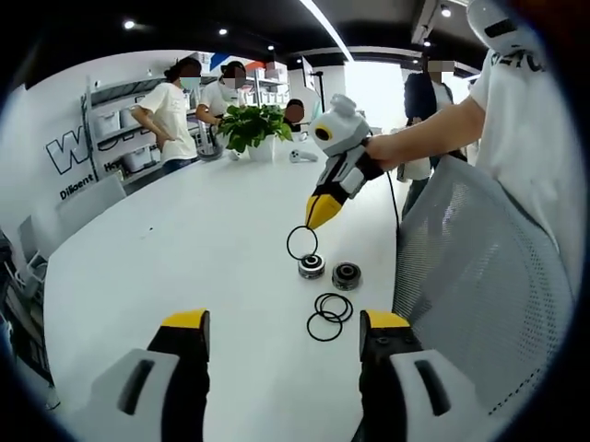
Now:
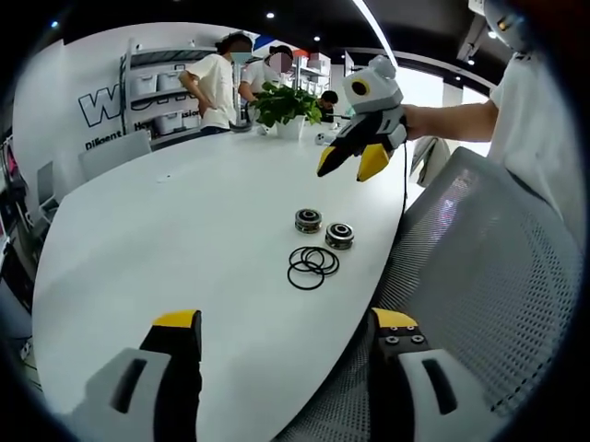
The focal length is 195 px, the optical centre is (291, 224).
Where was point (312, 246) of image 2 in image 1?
[322, 293]
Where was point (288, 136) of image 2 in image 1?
[261, 158]
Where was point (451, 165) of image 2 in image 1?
[439, 177]
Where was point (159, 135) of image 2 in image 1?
[131, 173]
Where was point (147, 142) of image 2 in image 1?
[120, 186]
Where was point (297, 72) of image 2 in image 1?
[256, 85]
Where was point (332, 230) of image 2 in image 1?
[338, 273]
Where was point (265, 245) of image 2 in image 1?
[275, 302]
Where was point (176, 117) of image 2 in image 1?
[144, 152]
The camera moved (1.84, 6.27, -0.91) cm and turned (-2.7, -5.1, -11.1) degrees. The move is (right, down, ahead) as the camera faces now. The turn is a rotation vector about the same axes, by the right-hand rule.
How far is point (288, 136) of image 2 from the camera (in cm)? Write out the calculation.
Match in image 1: (261, 158)
Lens distortion: too large to triangulate
Estimated depth: about 91.8 cm
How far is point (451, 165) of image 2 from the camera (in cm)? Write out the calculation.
Match in image 1: (439, 177)
Lens distortion: too large to triangulate
Estimated depth: about 25.6 cm
